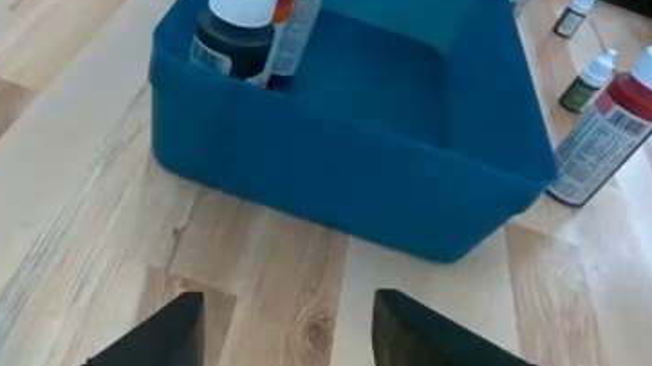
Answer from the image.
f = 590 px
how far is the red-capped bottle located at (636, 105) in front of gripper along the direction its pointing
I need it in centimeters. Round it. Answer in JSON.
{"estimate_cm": 22}
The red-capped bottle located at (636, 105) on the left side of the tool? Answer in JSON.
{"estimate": false}
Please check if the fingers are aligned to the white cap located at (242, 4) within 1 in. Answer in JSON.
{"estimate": false}
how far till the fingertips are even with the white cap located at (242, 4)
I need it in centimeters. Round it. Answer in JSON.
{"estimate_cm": 15}
